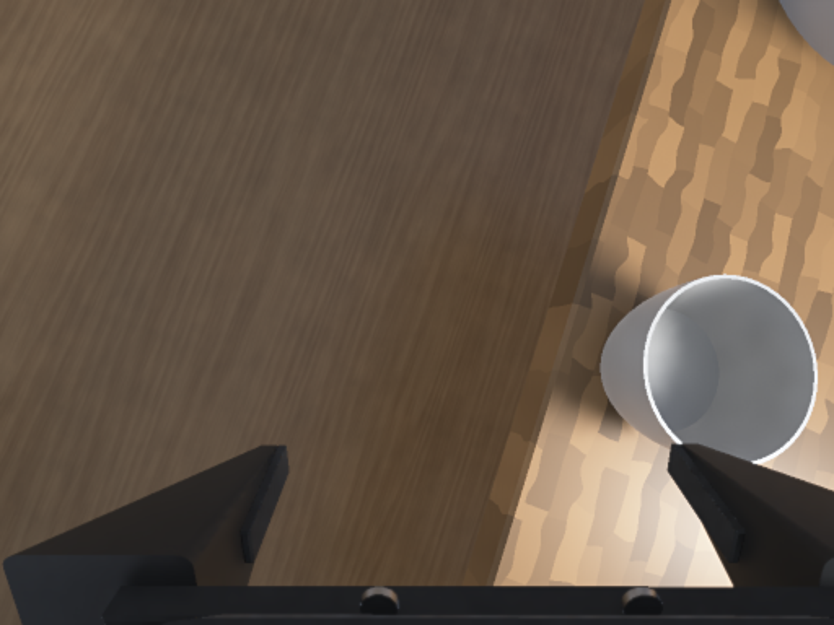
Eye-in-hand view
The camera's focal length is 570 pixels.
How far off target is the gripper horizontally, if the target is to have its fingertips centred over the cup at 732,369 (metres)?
0.10 meters
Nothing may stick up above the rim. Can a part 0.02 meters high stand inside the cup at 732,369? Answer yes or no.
Yes
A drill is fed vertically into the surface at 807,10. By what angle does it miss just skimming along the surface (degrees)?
3°
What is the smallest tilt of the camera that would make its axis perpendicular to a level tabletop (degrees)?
11°
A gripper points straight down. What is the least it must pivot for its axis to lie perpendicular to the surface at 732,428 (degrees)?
80°
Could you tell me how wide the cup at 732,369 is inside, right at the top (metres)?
0.06 meters
